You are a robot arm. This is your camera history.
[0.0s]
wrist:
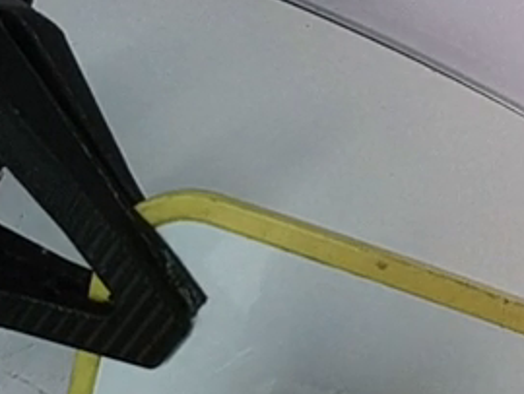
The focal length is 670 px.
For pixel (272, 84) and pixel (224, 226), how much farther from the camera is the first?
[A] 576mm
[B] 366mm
[B] 366mm
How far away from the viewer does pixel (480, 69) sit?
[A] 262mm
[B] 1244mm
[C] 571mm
[C] 571mm
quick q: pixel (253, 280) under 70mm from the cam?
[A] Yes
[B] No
[B] No
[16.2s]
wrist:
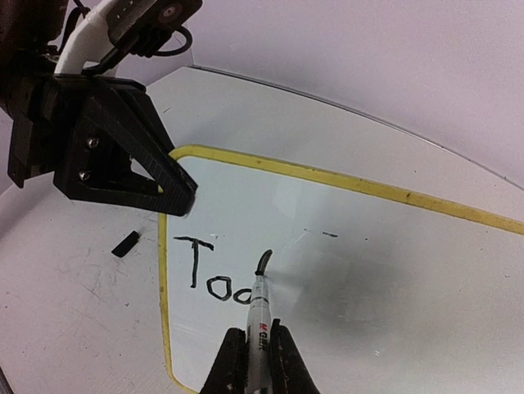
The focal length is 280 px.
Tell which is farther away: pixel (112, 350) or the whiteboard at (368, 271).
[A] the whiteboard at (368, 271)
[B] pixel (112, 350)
[B] pixel (112, 350)
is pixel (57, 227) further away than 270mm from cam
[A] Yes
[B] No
[A] Yes
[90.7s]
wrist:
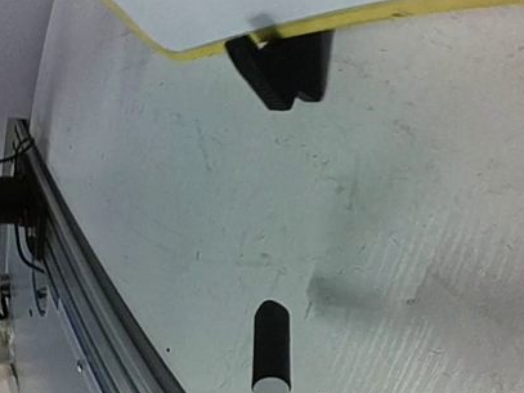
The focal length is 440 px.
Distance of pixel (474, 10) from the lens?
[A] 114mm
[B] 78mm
[A] 114mm
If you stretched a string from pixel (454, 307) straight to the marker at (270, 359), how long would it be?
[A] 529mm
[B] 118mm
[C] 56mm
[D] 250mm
[C] 56mm
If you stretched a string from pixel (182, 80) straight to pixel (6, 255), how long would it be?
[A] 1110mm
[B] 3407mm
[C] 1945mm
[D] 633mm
[D] 633mm
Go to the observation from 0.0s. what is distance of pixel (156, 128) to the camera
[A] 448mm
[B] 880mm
[A] 448mm
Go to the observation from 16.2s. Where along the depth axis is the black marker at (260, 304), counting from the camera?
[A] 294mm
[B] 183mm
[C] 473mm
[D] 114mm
[D] 114mm
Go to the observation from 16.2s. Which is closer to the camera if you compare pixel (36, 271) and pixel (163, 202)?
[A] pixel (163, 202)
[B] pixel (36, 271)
[A] pixel (163, 202)
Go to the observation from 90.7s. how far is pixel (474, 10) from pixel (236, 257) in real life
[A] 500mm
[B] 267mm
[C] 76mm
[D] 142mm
[D] 142mm
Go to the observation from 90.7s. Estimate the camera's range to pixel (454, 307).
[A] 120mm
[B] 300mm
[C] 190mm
[A] 120mm
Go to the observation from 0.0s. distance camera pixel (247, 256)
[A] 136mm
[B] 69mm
[A] 136mm
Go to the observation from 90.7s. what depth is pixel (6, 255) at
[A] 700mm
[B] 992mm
[A] 700mm
